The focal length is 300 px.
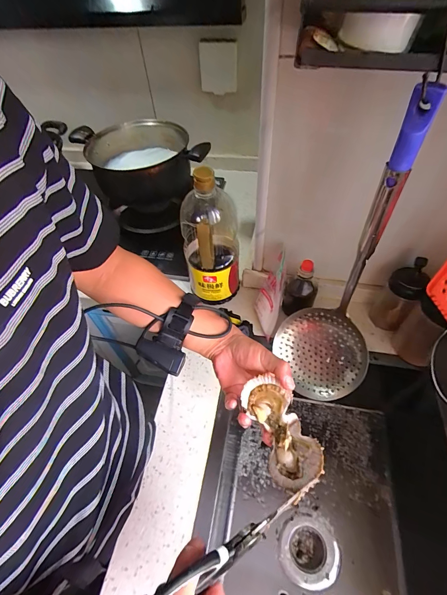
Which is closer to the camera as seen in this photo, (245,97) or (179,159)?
(179,159)

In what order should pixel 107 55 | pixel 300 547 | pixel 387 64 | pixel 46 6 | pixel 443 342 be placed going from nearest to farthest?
1. pixel 387 64
2. pixel 443 342
3. pixel 300 547
4. pixel 46 6
5. pixel 107 55

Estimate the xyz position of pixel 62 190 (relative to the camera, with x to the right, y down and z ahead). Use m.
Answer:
(-0.152, -0.102, 0.283)

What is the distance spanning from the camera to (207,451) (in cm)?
48.9

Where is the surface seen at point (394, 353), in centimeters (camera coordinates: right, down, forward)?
(32.9, 10.8, 57.8)

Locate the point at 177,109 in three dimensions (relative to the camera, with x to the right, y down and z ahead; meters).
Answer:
(-0.135, -0.554, 0.881)

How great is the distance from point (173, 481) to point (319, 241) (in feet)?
1.53

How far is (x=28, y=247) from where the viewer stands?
0.771ft

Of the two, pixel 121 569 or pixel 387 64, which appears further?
pixel 121 569

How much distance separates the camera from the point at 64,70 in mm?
904

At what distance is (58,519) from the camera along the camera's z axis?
297mm

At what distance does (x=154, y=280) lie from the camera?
1.372 feet

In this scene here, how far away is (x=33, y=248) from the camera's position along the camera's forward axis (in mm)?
241

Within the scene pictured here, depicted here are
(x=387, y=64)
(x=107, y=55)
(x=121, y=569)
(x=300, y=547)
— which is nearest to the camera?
(x=387, y=64)

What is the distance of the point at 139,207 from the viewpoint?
0.75 meters

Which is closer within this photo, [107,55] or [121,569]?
[121,569]

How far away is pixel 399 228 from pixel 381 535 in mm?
582

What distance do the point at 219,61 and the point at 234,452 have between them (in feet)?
3.11

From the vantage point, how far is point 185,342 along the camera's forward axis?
1.394 feet

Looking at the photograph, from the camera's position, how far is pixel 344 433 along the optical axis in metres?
0.69

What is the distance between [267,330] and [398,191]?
0.37 m

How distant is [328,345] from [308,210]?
0.821 ft

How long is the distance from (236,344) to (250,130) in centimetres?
72.7
